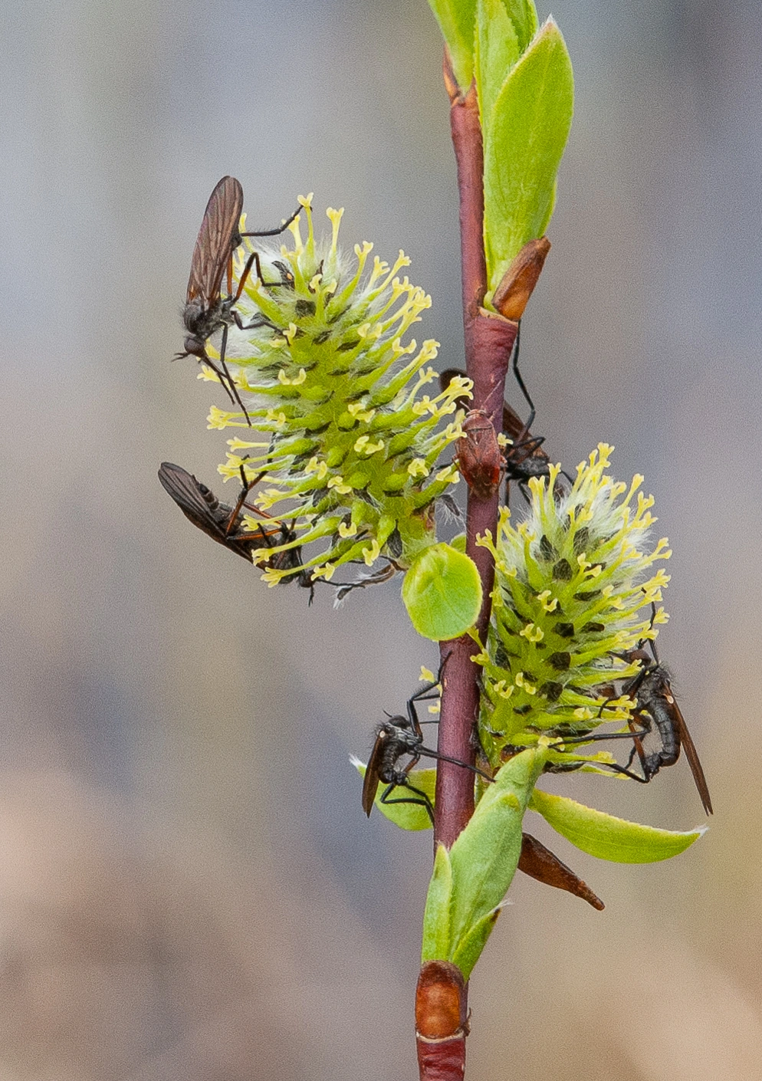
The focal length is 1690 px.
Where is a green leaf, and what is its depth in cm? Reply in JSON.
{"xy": [525, 148], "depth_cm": 8.1}
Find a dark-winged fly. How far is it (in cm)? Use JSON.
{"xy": [212, 274], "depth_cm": 8.9}
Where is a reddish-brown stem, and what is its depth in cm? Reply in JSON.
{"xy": [483, 513], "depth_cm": 8.2}
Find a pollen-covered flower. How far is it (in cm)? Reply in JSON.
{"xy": [337, 398], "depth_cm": 8.3}
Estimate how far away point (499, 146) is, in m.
0.08
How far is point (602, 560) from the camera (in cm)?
8.5
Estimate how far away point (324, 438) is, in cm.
8.4
